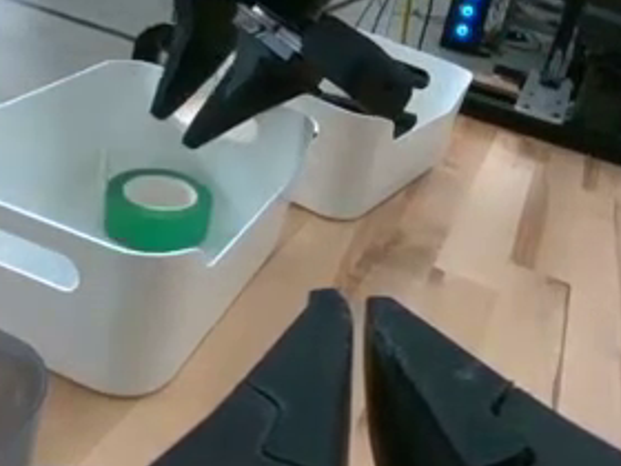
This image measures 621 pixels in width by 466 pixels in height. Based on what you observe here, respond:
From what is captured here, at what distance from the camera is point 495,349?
415 millimetres

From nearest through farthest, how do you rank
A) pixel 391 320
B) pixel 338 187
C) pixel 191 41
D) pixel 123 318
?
pixel 391 320, pixel 123 318, pixel 191 41, pixel 338 187

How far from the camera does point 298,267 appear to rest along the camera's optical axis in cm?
44.2

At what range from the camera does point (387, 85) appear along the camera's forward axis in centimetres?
40.9

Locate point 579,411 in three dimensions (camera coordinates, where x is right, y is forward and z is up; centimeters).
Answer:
(14.1, 38.4, -9.3)

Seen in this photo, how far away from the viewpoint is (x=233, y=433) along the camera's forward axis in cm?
6.5

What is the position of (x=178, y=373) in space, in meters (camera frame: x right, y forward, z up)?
(-0.063, 0.342, -0.066)

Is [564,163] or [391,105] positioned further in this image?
[564,163]

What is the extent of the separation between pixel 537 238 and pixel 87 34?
2.485 meters

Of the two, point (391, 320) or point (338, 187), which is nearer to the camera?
point (391, 320)

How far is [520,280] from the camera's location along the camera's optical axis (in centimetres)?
48.5

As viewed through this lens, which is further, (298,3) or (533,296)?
(533,296)

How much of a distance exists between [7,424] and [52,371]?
0.233 feet

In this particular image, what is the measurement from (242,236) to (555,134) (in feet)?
1.619

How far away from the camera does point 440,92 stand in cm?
61.5

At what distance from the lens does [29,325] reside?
315mm

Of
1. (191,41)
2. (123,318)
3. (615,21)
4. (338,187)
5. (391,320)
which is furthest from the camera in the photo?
(615,21)

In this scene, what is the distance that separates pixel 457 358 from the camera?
83mm

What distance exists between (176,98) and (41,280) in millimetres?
141

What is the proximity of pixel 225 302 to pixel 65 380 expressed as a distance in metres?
0.086

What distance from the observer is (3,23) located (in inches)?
101.88

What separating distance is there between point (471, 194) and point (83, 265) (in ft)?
1.225

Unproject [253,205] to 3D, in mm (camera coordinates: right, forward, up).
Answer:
(-36, 453, 18)
